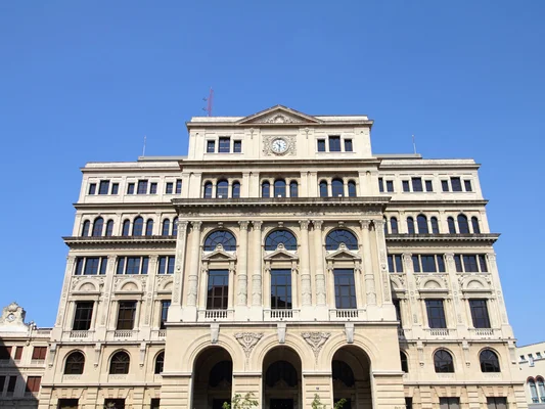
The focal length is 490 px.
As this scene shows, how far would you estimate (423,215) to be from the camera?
189ft

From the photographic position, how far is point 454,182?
59.4 metres

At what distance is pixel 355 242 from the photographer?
1821 inches

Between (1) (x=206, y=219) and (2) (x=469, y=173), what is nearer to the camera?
(1) (x=206, y=219)

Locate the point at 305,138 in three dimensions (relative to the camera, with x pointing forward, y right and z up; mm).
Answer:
(50465, 3354, 6770)

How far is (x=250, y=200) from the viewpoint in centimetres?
4685

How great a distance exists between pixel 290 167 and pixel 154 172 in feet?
65.1

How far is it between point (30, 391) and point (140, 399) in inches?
756

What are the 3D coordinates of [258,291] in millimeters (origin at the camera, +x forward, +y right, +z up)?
(43689, -1275, -7764)

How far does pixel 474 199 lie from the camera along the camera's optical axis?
57.7m

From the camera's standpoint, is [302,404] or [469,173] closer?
[302,404]

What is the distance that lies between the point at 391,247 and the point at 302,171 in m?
14.8

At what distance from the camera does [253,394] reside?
39.8 meters

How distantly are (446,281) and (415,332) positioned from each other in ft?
22.7

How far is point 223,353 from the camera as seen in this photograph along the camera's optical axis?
4622cm

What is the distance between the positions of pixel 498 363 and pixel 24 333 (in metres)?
56.2

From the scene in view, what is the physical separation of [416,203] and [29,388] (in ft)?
170

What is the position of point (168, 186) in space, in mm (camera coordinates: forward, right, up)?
(59856, -12695, 2180)

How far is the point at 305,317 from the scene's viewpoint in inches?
1678

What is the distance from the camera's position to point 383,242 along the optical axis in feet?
150

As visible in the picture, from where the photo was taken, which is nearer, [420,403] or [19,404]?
[420,403]
